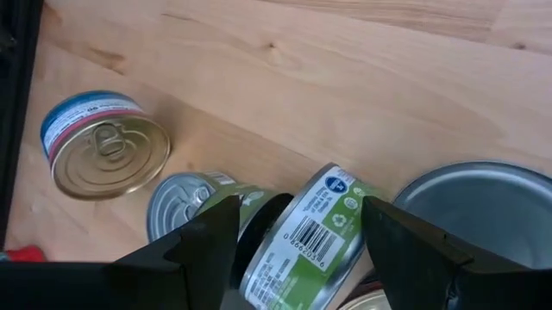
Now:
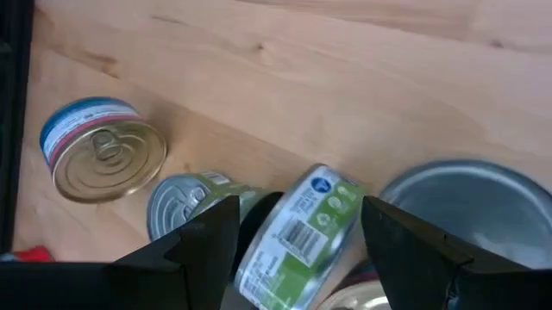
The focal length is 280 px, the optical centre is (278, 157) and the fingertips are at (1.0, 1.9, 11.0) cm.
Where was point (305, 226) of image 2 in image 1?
[319, 227]
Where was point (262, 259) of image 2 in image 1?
[273, 261]
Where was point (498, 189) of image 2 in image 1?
[519, 193]
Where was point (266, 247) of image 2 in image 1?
[277, 249]
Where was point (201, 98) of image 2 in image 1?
[208, 96]
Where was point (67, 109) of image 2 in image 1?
[71, 101]
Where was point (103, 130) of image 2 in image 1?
[106, 124]
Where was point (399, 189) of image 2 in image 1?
[415, 192]
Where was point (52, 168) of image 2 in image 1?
[51, 161]
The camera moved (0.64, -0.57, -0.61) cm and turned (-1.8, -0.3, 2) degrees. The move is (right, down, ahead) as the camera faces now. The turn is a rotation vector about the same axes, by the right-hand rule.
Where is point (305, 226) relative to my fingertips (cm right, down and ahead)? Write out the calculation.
Match in image 1: (319, 227)
Lens distortion: small
Corrected for the turn = (319, 227) rotated by (1.8, 0.3, -2) degrees = (322, 216)
Shift in x = 322 - 305 = 17 px
Pixels from centre = 322 - 278 = 44 px
Depth = (focal length * move right - pixels from centre * move ahead) / shift = (280 * 0.64 - 44 * (-0.61)) / 17 = (179.2 - (-26.84)) / 17 = 206.04 / 17 = 12.1 cm
Right of the camera = (x - centre x) * depth / focal length = (305 - 278) * 12.1 / 280 = 1.2 cm
Down from the camera = (y - centre y) * depth / focal length = (226 - 157) * 12.1 / 280 = 3.0 cm
From the fingertips = (right, down, depth) - fingertips = (1.2, 3.0, 12.1) - (1.0, 1.9, 11.0) = (0.2, 1.1, 1.1) cm
Between the fingers? maybe
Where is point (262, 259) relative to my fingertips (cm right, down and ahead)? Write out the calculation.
Match in image 1: (273, 261)
Lens distortion: small
Corrected for the turn = (273, 261) rotated by (1.8, 0.3, -2) degrees = (278, 251)
Shift in x = 278 - 262 = 16 px
Pixels from centre = 278 - 278 = 0 px
Depth = (focal length * move right - pixels from centre * move ahead) / shift = (280 * 0.64 - 0 * (-0.61)) / 16 = (179.2 - 0) / 16 = 179.2 / 16 = 11.2 cm
Right of the camera = (x - centre x) * depth / focal length = (262 - 278) * 11.2 / 280 = -0.6 cm
Down from the camera = (y - centre y) * depth / focal length = (259 - 157) * 11.2 / 280 = 4.1 cm
From the fingertips = (right, down, depth) - fingertips = (-0.6, 4.1, 11.2) - (1.0, 1.9, 11.0) = (-1.6, 2.2, 0.2) cm
Between the fingers? no
